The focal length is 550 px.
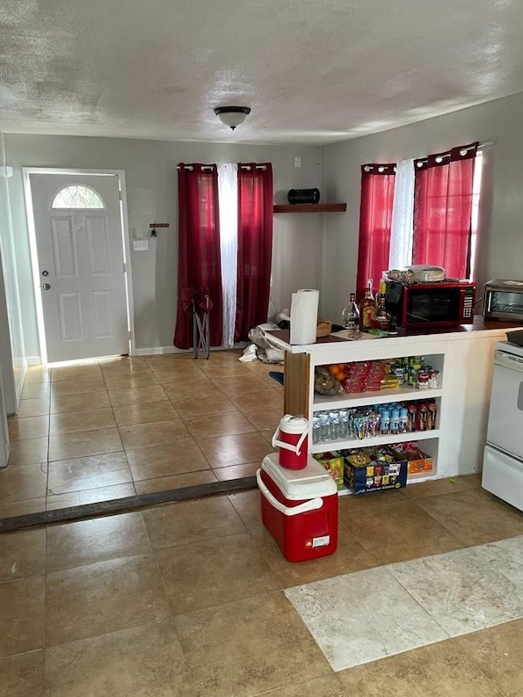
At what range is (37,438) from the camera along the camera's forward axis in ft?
13.2

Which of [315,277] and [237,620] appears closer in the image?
[237,620]

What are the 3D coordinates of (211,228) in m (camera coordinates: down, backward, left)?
(-1.35, -6.16, 0.56)

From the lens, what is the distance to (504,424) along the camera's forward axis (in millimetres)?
2965

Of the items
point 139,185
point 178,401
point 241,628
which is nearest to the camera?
point 241,628

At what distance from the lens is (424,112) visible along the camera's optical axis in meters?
4.40

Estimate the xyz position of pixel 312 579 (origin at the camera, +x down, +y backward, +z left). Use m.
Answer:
(1.01, -2.41, -0.22)

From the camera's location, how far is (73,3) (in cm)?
213

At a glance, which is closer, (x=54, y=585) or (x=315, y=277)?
(x=54, y=585)

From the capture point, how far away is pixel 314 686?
1.86 metres

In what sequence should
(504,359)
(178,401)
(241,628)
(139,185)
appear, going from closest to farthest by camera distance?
1. (241,628)
2. (504,359)
3. (178,401)
4. (139,185)

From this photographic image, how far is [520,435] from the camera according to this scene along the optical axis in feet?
9.37

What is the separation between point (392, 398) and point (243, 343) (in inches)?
148

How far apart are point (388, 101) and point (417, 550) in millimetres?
3029

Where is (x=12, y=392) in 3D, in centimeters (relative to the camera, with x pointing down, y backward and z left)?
(36, -450, 204)

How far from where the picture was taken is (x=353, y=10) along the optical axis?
2.21 meters

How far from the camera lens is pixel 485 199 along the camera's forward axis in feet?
13.5

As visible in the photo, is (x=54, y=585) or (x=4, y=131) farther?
(x=4, y=131)

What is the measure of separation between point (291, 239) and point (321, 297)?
80 cm

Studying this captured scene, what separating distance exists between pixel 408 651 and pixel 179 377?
3.86m

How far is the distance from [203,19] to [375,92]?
5.63 ft

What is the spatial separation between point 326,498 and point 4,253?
3.76m

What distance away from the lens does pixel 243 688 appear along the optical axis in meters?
1.86
